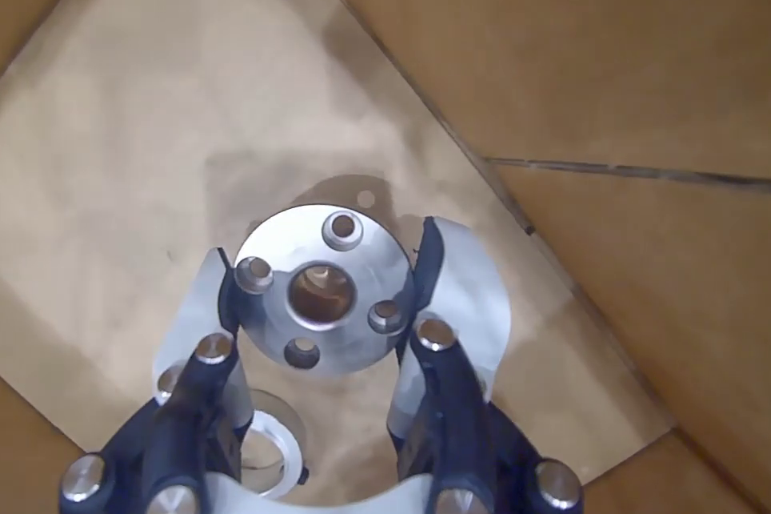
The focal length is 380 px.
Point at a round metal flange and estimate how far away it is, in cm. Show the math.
Pixel: (333, 313)
Edge pixels: (241, 299), (412, 278)
Span in the image = √((412 − 241)² + (299 − 278)²) = 172 px
Actual span ≈ 5.0 cm
Depth = focal length × actual span / span in the image = 380 × 5.0 / 172 = 11.0 cm
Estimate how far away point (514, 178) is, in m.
0.118
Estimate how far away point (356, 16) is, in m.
0.122
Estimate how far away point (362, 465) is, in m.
0.170
